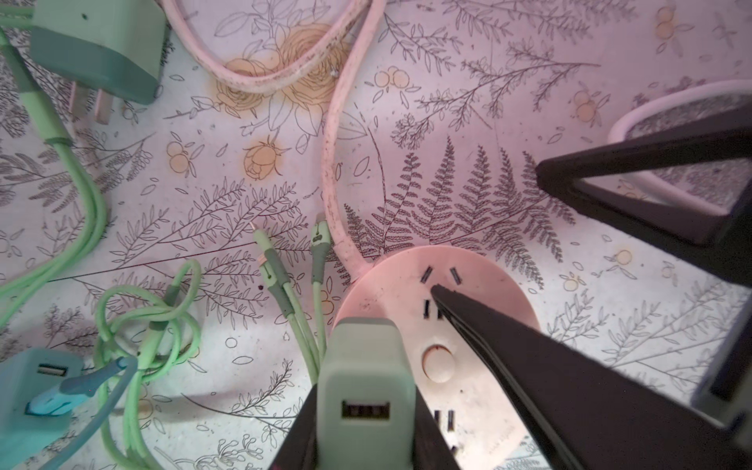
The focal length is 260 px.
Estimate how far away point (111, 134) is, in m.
0.140
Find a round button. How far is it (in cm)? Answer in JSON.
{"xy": [437, 356], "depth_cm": 11.0}
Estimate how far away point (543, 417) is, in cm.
5.7
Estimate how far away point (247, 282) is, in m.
0.145
